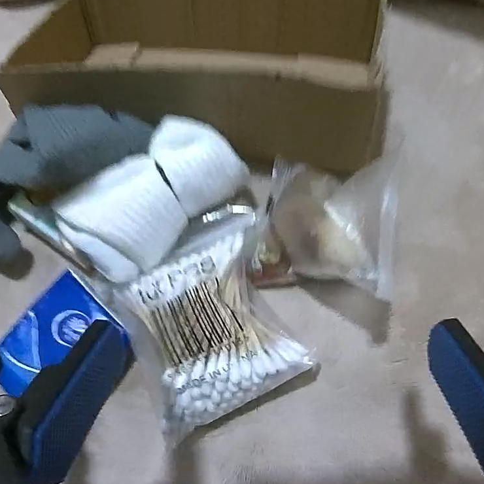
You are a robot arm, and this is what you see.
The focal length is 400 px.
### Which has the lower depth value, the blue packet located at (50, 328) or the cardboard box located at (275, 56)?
the blue packet

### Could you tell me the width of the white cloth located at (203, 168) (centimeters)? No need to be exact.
3 cm

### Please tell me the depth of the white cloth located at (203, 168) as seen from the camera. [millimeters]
190 mm

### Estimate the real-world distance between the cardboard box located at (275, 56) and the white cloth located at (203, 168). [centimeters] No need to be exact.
15 cm

